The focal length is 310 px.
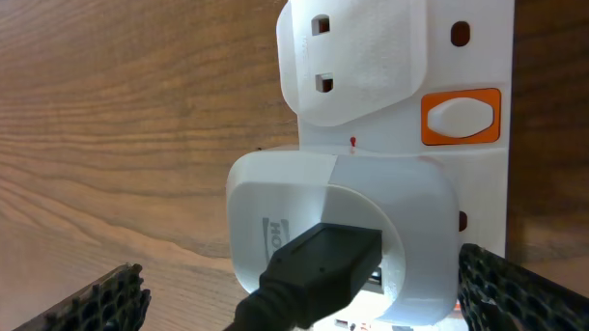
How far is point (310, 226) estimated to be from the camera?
0.081 metres

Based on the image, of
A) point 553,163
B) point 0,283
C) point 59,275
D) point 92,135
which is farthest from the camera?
point 0,283

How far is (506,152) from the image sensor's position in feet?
0.303

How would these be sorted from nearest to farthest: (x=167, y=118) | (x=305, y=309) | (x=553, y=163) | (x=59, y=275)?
(x=305, y=309) → (x=553, y=163) → (x=167, y=118) → (x=59, y=275)

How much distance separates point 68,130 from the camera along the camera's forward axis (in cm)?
23.7

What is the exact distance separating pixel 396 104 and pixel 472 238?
4.8 centimetres

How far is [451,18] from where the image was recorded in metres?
0.087

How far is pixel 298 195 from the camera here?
8.1 centimetres

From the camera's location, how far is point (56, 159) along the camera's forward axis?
254 millimetres

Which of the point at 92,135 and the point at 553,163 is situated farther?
the point at 92,135

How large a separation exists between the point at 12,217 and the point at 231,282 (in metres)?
0.294

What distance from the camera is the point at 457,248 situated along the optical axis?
7.3 cm

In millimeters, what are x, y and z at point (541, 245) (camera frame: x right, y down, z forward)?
(85, 28, 109)

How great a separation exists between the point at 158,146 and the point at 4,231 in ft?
0.959

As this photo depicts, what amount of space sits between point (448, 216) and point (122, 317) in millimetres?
90

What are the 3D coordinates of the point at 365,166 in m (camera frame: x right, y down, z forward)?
(0.018, 0.000, 0.079)

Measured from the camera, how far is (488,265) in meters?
0.080

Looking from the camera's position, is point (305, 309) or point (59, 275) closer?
point (305, 309)

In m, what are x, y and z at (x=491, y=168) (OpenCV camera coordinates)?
(0.058, 0.001, 0.093)

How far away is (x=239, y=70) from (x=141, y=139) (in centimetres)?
8.9

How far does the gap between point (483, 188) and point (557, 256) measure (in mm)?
43

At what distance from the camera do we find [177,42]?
6.67 inches

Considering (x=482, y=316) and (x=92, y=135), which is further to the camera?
(x=92, y=135)
